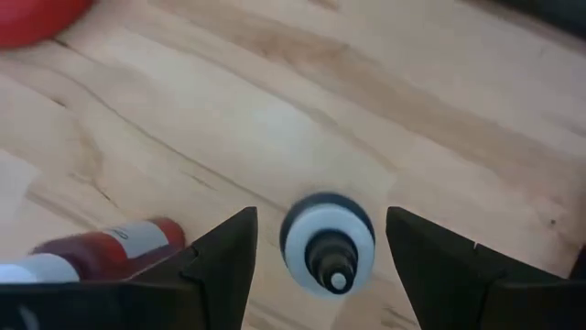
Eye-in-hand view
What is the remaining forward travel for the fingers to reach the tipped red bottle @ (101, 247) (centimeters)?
I'd say 0.8cm.
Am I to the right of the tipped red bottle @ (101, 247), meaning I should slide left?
Yes
